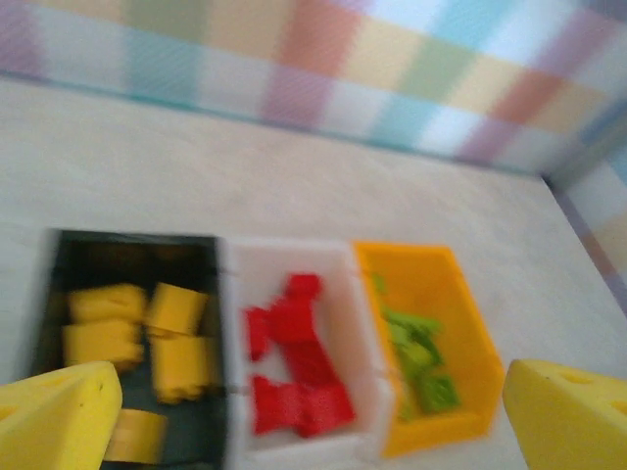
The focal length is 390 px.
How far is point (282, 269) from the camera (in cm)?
35.3
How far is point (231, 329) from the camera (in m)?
0.28
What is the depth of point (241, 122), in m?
0.52
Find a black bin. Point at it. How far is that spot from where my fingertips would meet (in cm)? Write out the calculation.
Where the fingertips would meet: at (311, 381), depth: about 9.3 cm
Black bin: at (126, 250), depth: about 28.9 cm
Forward = object depth - fingertip depth = 28.9 - 9.3 = 19.6 cm
Right of the fingertips: about -13.7 cm
Down from the fingertips: about -2.5 cm
Total distance = sqrt(forward^2 + right^2 + down^2) = sqrt(19.6^2 + (-13.7)^2 + (-2.5)^2) = 24.0 cm
